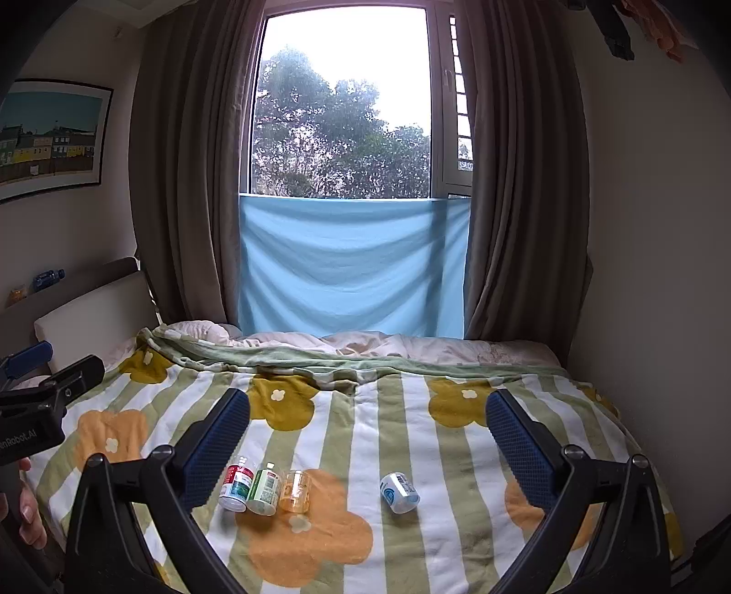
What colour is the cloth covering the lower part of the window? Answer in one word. Blue
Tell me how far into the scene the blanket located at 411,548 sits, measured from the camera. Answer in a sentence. Relative to the camera, the blanket located at 411,548 sits at a depth of 14.6 inches.
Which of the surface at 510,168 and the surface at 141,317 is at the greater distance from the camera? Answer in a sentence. Comparing how far the surface at 510,168 and the surface at 141,317 are from the camera, the farther is the surface at 141,317.
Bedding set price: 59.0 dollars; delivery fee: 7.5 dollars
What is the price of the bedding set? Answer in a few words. 59.0 dollars
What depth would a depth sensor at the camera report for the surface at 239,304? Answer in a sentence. The camera is separated from the surface at 239,304 by 51.2 inches.
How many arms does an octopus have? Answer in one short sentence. An octopus has eight arms.
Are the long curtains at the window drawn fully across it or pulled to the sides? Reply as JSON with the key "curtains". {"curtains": "pulled to the sides"}
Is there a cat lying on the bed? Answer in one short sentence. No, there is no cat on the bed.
